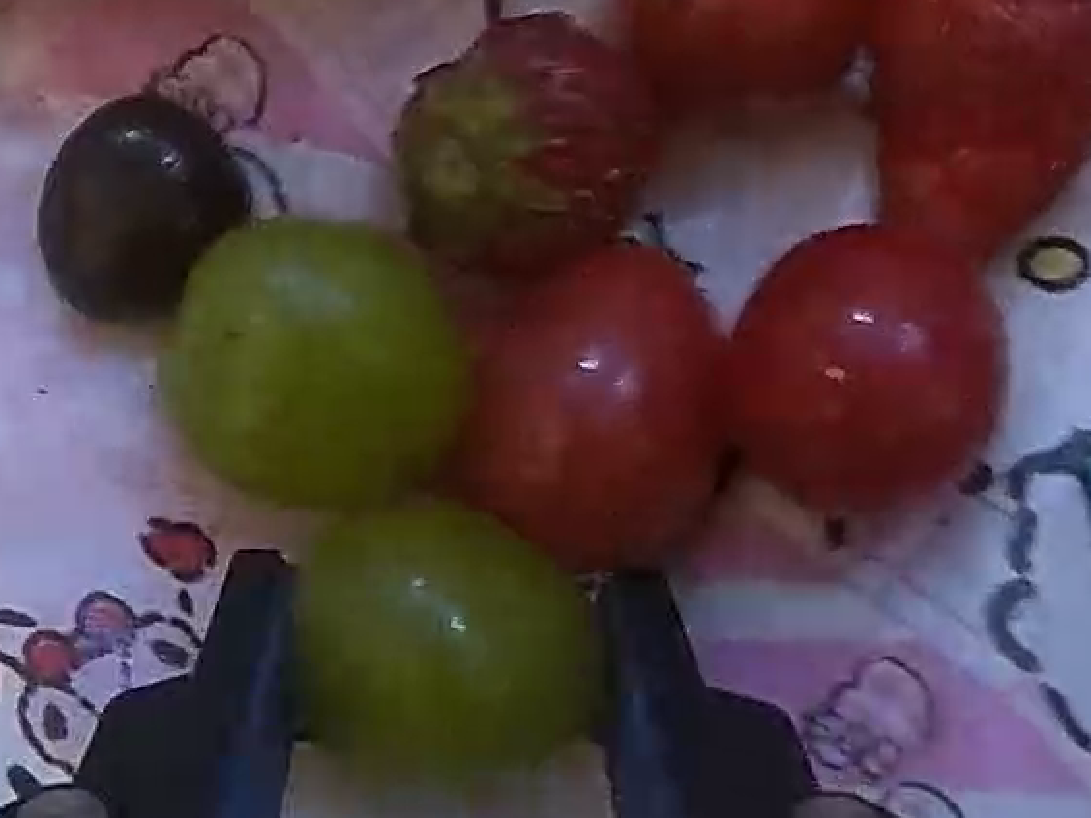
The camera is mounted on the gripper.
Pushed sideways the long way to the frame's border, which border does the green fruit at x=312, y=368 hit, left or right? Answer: Right.
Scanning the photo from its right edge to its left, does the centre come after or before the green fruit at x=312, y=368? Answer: Before.
